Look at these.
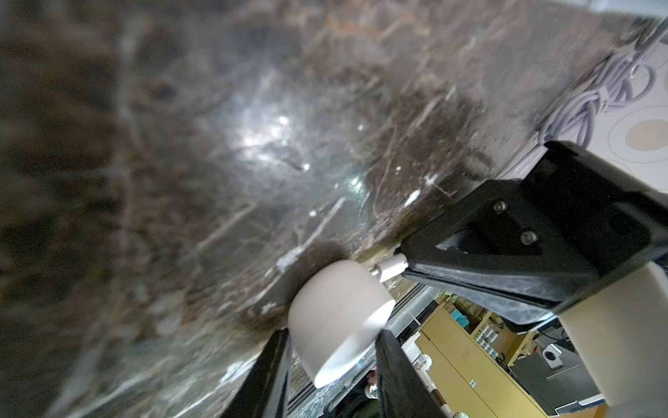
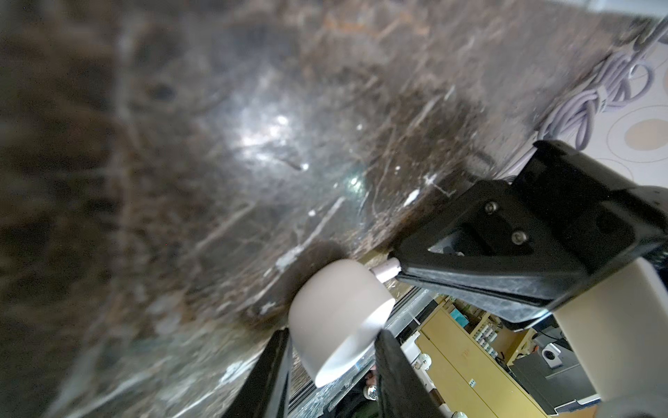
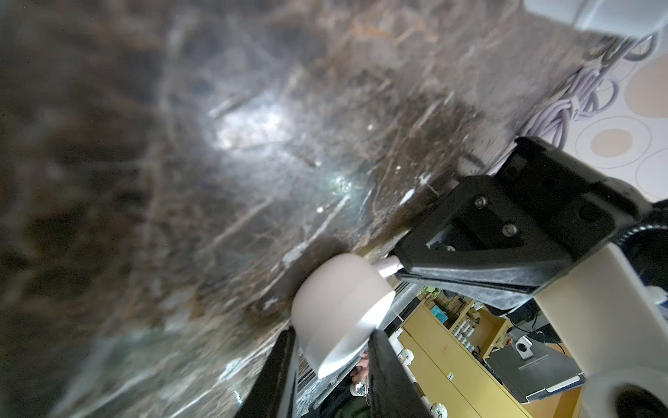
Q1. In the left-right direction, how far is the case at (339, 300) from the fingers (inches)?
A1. Right by 0.1 inches

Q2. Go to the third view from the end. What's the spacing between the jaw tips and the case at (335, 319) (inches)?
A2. 1.0 inches

